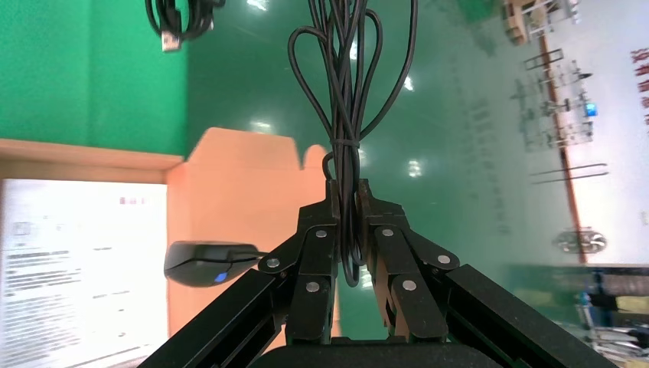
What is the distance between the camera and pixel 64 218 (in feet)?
1.132

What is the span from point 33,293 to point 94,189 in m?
0.114

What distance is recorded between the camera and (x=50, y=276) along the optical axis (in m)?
0.329

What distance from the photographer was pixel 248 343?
87mm

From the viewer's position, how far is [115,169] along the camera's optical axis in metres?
0.398

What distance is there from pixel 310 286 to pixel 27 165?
391 millimetres

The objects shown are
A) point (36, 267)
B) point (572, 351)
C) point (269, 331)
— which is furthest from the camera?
point (36, 267)

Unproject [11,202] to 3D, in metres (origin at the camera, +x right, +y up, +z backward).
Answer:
(-0.304, -0.014, -0.318)

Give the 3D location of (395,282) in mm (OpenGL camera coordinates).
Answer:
(18, -25, -90)

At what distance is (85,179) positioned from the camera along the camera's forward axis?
0.370 meters

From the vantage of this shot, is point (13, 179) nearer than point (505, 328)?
No

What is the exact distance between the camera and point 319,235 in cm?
11.6

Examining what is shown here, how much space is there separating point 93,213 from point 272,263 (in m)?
0.357

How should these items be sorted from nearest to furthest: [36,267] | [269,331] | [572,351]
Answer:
[572,351] < [269,331] < [36,267]

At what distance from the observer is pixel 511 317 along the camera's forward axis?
7.8 centimetres

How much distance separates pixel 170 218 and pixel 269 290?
1.295ft

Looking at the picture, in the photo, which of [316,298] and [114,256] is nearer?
[316,298]

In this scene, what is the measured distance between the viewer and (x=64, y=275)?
0.337 m

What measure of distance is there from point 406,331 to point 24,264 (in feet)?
1.286

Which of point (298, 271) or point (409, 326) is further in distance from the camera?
point (298, 271)

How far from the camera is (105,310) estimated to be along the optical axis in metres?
0.359

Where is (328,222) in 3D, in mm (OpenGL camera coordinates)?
(1, -13, -125)

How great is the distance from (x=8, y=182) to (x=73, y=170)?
0.053 metres
